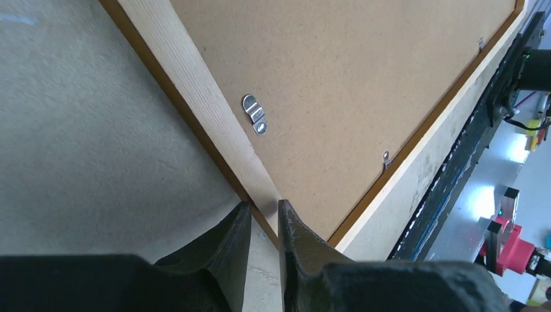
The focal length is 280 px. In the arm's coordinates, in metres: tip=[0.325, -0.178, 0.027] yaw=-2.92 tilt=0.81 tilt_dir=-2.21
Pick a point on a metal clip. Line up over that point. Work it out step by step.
Metal clip: pixel (253, 108)
Where the gripper would land: (247, 194)
Error right in the picture ~ 0.003 m
Error up in the picture ~ 0.050 m
Picture right, in the arm's axes = (cos(yaw), sin(yaw)) = (cos(-2.92), sin(-2.92)) = (-0.976, -0.220)
Picture up, in the arm's axes = (-sin(yaw), cos(yaw)) = (0.220, -0.976)
Move = error right * picture right + error up * picture up = 0.003 * (-0.976, -0.220) + 0.050 * (0.220, -0.976) = (0.008, -0.049) m
Target = tip + move = (0.325, -0.178) + (0.008, -0.049) = (0.333, -0.227) m
Distance to move = sqrt(0.008**2 + (-0.049)**2) = 0.050 m
Lined up before moving (within 0.02 m)? 0.050 >= 0.02, so no
